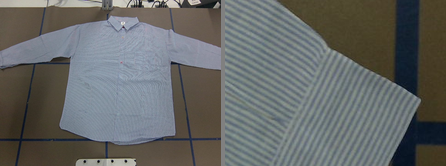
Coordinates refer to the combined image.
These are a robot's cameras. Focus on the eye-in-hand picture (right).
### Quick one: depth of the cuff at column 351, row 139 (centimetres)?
15.2 cm

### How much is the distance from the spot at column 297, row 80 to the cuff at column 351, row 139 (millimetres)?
33 mm

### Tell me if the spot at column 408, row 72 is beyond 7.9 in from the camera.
no

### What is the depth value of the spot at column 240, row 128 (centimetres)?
14.7 cm

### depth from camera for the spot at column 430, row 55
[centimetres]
15.8 cm

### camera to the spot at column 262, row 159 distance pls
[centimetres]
14.7 cm

